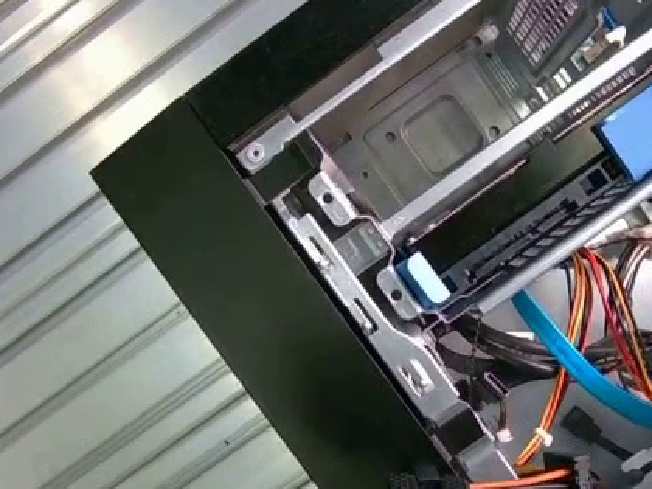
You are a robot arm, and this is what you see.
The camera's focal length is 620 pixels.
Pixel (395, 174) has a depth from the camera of 34.2 cm.
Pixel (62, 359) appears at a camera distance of 37.5 cm.
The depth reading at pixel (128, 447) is 37.0 cm.
